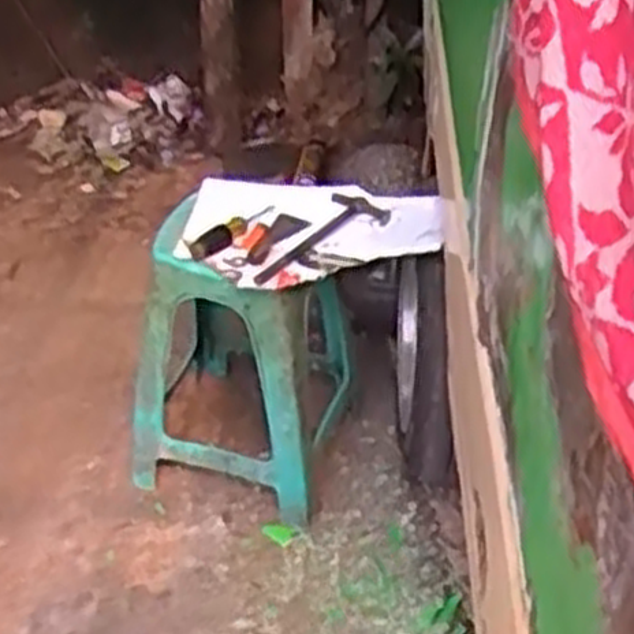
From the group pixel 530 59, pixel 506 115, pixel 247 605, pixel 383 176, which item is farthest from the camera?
pixel 383 176

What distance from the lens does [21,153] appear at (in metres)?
2.734

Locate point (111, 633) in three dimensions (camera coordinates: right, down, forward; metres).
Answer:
(-0.309, 0.476, 1.633)

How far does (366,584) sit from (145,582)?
34.9 cm

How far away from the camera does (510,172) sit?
1104mm

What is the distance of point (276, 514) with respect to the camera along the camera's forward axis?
1812 mm

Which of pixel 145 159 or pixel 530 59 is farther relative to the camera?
pixel 145 159

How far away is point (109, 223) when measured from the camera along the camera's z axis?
99.08 inches

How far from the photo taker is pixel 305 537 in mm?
1784

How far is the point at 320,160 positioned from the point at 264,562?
1061 mm

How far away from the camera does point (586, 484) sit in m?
0.734

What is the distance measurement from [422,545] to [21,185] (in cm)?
141.4

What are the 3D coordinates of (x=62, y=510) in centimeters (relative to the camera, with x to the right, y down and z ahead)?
(-42.1, 32.0, 180.8)

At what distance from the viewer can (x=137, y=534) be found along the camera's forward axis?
1.787 m

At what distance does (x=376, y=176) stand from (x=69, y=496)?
97.7 centimetres

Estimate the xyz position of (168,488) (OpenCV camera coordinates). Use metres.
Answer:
(-0.249, 0.288, 1.830)

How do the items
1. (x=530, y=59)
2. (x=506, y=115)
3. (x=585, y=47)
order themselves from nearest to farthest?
1. (x=585, y=47)
2. (x=530, y=59)
3. (x=506, y=115)

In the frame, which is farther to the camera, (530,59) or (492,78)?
(492,78)

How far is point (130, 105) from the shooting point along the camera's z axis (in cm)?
274.1

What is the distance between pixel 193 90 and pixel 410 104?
0.536 m

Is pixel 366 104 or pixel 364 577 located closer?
pixel 364 577

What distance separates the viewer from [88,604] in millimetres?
1672

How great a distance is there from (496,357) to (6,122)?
2060 mm
